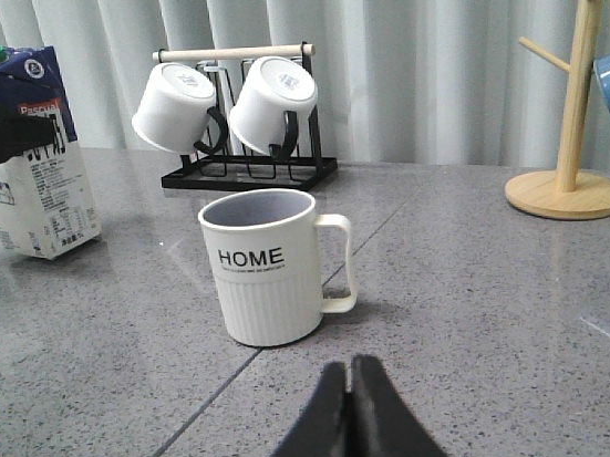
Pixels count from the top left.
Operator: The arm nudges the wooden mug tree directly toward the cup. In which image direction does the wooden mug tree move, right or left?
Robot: Left.
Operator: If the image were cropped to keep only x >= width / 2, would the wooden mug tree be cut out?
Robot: No.
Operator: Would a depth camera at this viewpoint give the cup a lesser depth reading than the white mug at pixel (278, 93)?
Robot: Yes.
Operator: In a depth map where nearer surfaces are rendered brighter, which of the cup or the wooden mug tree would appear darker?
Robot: The wooden mug tree.
